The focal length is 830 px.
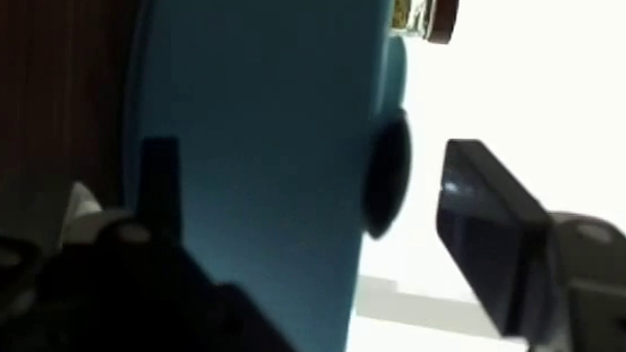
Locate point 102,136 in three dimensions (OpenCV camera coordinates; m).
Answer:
(-0.053, -0.010, 0.206)

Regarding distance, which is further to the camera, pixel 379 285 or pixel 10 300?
pixel 379 285

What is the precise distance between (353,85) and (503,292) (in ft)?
0.18

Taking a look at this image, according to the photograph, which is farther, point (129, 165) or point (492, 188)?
point (129, 165)

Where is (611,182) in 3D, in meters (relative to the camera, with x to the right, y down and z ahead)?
(0.376, 0.005, 1.168)

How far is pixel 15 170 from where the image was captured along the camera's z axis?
15.0 cm

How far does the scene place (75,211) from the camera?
0.18 m

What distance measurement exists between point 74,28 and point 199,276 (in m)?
0.09

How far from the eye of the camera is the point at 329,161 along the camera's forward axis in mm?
189

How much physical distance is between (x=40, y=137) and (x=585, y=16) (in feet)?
3.70

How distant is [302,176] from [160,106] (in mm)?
44

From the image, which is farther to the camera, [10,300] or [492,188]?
[492,188]

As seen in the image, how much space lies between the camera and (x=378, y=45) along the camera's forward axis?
0.18m

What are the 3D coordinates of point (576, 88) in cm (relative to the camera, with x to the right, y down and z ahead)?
(34.2, -11.9, 117.9)

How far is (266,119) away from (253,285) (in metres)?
0.04

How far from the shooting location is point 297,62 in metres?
0.19

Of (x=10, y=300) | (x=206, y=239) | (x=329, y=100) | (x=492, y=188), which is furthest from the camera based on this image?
(x=206, y=239)

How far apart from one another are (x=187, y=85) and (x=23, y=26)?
6.7cm

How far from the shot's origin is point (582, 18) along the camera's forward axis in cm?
118.7

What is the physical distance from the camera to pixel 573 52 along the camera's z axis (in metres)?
1.18

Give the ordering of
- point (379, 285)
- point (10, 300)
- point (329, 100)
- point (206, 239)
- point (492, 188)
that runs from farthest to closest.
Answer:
point (379, 285) > point (206, 239) > point (329, 100) > point (492, 188) > point (10, 300)

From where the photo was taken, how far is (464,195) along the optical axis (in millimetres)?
167

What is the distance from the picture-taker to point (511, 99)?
3.871ft
